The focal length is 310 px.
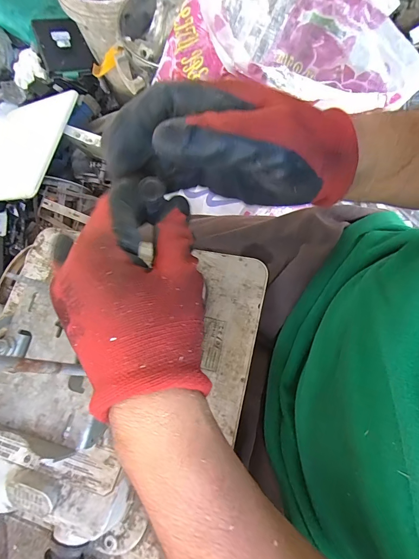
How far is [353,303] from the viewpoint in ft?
0.905

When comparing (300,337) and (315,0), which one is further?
(315,0)

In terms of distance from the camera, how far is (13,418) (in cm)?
24.4

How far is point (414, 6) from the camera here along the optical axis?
0.825 metres

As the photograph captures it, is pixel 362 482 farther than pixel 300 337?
No

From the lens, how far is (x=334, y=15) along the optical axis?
45.1 centimetres

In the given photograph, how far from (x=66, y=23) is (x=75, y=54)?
0.068 metres

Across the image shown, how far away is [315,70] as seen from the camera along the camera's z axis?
20.23 inches

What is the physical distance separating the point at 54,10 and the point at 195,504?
124.4cm

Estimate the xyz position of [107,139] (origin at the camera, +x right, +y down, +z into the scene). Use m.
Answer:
(-0.063, -0.086, 0.190)

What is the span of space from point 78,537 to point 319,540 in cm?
20.3

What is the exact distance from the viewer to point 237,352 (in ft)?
1.032

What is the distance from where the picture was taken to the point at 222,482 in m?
0.152

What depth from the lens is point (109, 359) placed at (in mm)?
154

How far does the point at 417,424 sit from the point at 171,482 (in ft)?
0.453

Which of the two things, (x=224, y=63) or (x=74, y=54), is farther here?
(x=74, y=54)

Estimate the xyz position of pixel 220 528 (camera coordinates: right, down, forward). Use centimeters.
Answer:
(0.5, 11.6, 14.4)

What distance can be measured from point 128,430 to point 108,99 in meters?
1.090

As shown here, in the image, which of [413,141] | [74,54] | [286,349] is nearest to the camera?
[413,141]

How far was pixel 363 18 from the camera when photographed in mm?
445

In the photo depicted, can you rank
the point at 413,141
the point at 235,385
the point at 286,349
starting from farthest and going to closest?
the point at 286,349
the point at 235,385
the point at 413,141

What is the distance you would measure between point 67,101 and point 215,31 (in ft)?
1.863

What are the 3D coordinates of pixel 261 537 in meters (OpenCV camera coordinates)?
(0.026, 0.128, 0.154)
